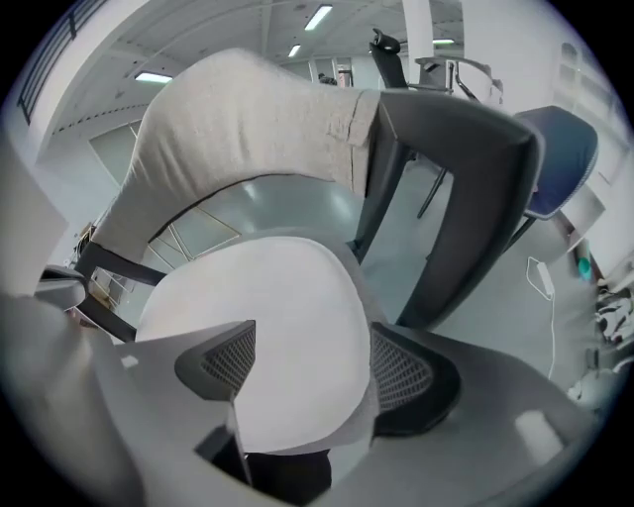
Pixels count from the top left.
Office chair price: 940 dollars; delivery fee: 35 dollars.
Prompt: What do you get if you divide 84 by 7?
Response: Dividing 84 by 7 gives 12.

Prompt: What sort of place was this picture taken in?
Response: A large indoor room with white walls

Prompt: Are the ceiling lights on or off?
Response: They are on

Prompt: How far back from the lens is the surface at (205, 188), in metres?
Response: 0.26 meters

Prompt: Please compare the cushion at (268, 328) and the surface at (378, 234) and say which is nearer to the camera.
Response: The cushion at (268, 328)

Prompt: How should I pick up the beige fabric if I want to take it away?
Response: Grip a loose edge of the fabric and lift it gently so it doesn't snag on the chair.

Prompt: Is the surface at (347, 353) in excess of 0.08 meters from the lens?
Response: Yes

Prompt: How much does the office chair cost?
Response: 940 dollars

